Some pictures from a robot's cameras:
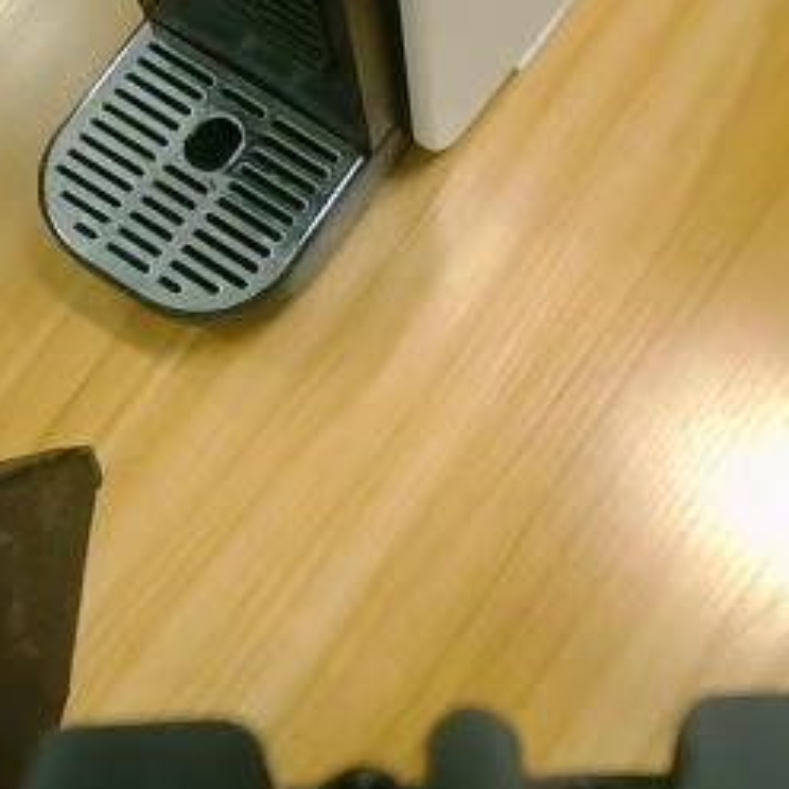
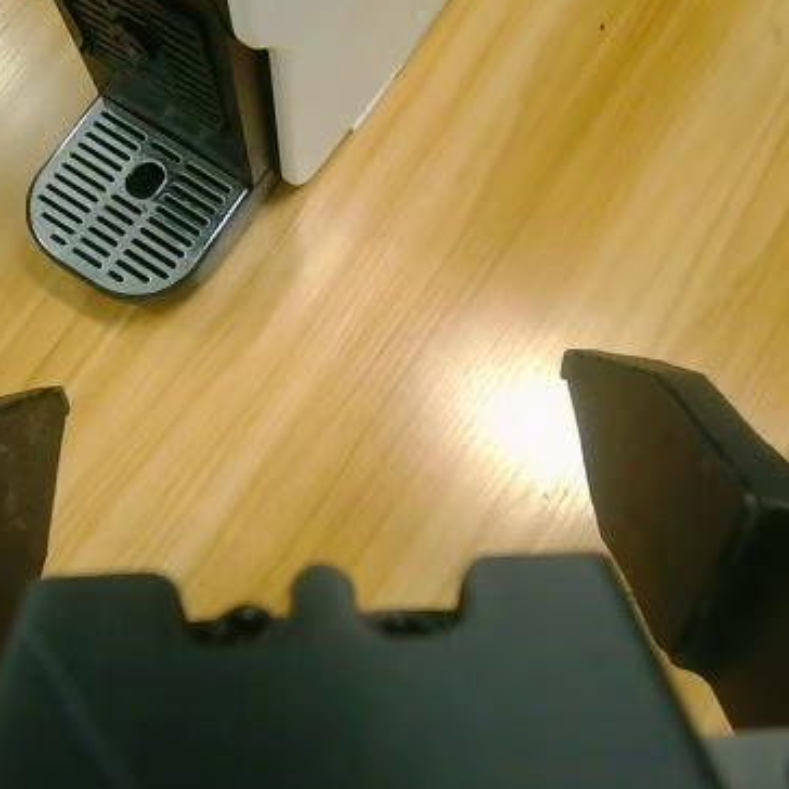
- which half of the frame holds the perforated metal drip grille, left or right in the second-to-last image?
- Left
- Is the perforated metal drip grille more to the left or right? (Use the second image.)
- Left
